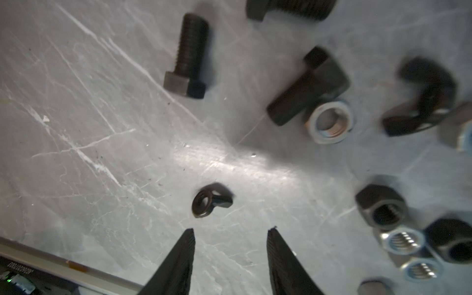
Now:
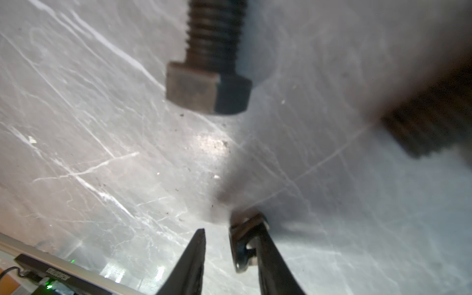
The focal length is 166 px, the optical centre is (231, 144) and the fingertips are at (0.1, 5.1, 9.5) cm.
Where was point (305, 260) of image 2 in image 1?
[245, 209]
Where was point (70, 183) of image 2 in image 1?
[69, 157]
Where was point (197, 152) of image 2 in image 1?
[176, 128]
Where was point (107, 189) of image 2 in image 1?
[102, 161]
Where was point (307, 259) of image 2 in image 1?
[246, 208]
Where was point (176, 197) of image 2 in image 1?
[158, 164]
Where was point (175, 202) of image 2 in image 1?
[157, 169]
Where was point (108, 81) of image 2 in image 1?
[122, 79]
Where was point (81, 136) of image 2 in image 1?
[92, 116]
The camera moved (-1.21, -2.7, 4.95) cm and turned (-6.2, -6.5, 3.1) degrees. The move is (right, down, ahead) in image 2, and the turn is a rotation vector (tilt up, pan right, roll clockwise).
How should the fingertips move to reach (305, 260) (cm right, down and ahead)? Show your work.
Match in image 1: (245, 209)
Lens distortion: small
Without the rotation = (245, 209) rotated by (6.2, 6.5, -3.1) degrees = (266, 189)
Shift in y = 189 − 260 = -71 px
Pixels from centre = 189 − 144 = 45 px
Depth = (focal length × move down − pixels from centre × move ahead) / shift = (166 × (-2.7) − 45 × 4.95) / (-71) = (-448.2 − 222.75) / (-71) = -670.95 / (-71) = 9.5 cm
Right of the camera ≈ 4.2 cm
Down from the camera ≈ 6.2 cm
From the fingertips = (right, down, depth) − fingertips = (4.2, 6.2, 9.5) − (0.1, 5.1, 9.5) = (4.1, 1.1, 0.0) cm
Is that point where the fingertips would close? maybe
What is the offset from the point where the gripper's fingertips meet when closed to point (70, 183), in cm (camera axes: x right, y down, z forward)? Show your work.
Match in image 1: (69, 157)
Lens distortion: small
Without the rotation = (69, 157) rotated by (6.2, 6.5, -3.1) degrees = (103, 146)
Shift in y = 146 − 183 = -37 px
Pixels from centre = 146 − 144 = 2 px
Depth = (focal length × move down − pixels from centre × move ahead) / shift = (166 × (-2.7) − 2 × 4.95) / (-37) = (-448.2 − 9.9) / (-37) = -458.1 / (-37) = 12.4 cm
Right of the camera ≈ -12.1 cm
Down from the camera ≈ 2.7 cm
From the fingertips = (right, down, depth) − fingertips = (-12.1, 2.7, 12.4) − (0.1, 5.1, 9.5) = (-12.2, -2.4, 2.9) cm
Is that point where the fingertips would close? no
